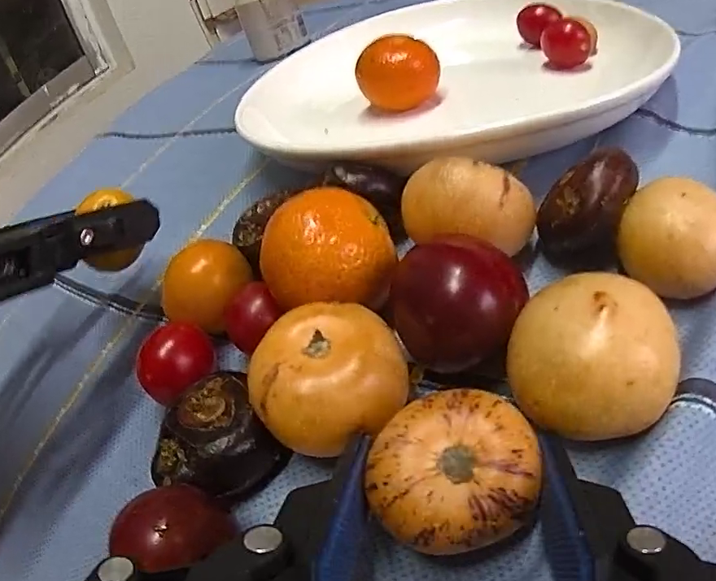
As the crow flies, the speckled orange fruit at (454, 472) to pixel (160, 125) is 461 millimeters.
The distance from the camera to the speckled orange fruit at (454, 472) is 99 millimeters.
The distance between the lens and pixel (544, 255) is 172 millimeters.
Of the pair pixel (160, 125) and pixel (652, 550), the one farther out is pixel (160, 125).
